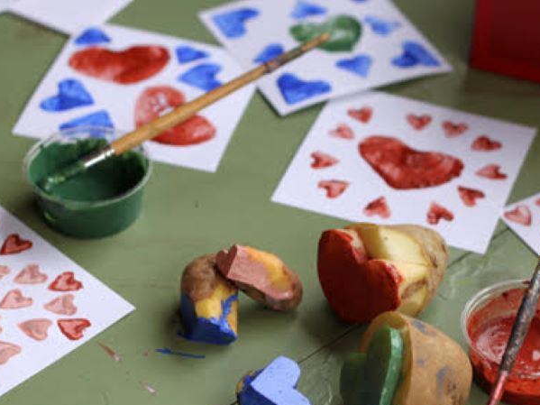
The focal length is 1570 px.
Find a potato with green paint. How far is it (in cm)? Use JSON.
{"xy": [408, 388], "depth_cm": 68.4}
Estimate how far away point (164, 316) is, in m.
0.767
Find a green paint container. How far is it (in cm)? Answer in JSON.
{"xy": [92, 187], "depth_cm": 81.6}
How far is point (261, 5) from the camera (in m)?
0.963
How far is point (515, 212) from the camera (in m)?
0.825
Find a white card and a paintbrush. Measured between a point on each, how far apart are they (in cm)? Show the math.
White card: at (404, 177), depth ≈ 84.3 cm
Paintbrush: at (177, 115), depth ≈ 81.0 cm
Offset across the image ≈ 12.2 cm
Depth offset = 84.3 − 81.0 = 3.3 cm
Total distance = √(offset across the image² + depth offset²) = √(12.2² + 3.3²) = 12.6 cm
